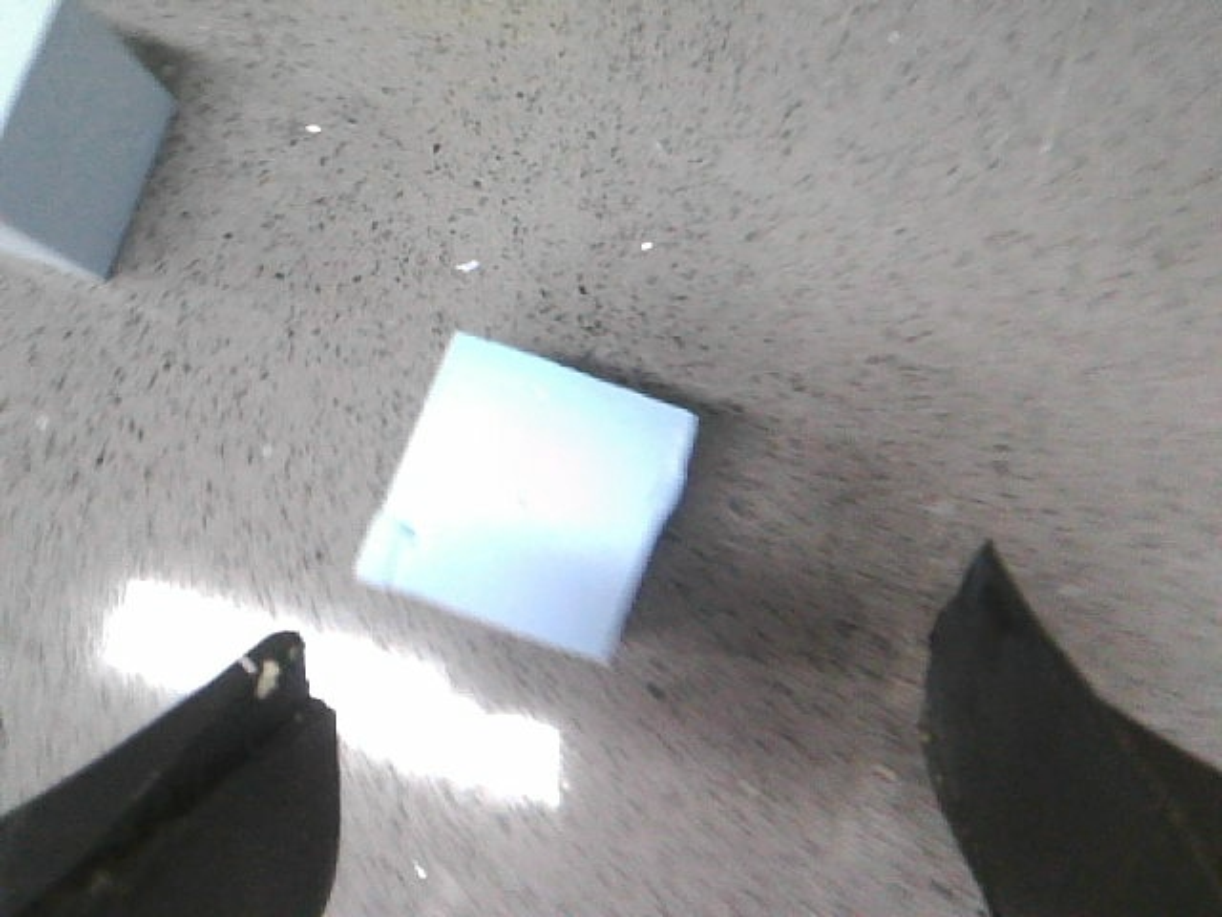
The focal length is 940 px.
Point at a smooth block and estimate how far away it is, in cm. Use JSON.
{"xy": [541, 476], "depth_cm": 20.9}
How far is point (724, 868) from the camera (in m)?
0.257
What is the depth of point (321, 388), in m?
0.273
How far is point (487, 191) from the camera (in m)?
0.281
